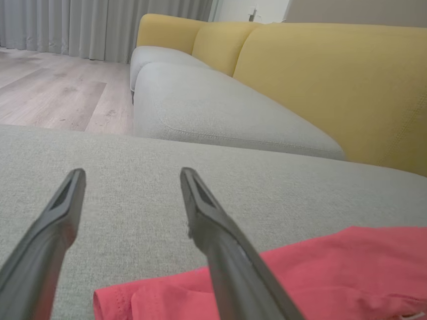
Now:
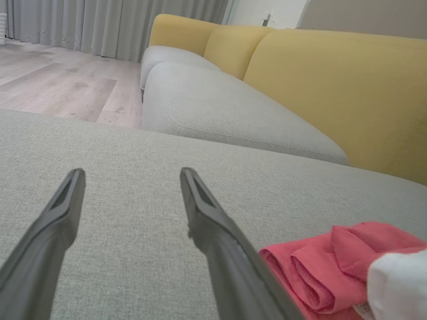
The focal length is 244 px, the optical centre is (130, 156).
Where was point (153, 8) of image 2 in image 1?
[139, 9]
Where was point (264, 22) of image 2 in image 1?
[250, 17]
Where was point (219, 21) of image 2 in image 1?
[206, 18]
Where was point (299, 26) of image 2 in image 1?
[285, 20]
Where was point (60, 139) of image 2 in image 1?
[43, 154]
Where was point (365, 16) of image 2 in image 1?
[351, 6]
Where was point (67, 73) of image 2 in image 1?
[55, 78]
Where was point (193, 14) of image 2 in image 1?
[179, 13]
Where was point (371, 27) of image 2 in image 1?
[357, 17]
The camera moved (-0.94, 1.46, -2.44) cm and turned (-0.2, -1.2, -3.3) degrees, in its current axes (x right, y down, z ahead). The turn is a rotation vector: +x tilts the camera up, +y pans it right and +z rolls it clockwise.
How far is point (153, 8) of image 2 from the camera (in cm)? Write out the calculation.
Same point in image 1: (139, 9)
Lens distortion: small
Corrected for the turn = (139, 9) rotated by (0.2, 1.2, 3.3) degrees = (153, 9)
Disparity in y = 9 - 8 = 1 px, too small to triangulate
Depth: about 324.6 cm
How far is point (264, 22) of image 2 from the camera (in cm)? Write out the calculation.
Same point in image 1: (250, 17)
Lens distortion: small
Corrected for the turn = (250, 17) rotated by (0.2, 1.2, 3.3) degrees = (265, 22)
Disparity in x = 265 - 264 = 1 px, too small to triangulate
Depth: about 205.4 cm
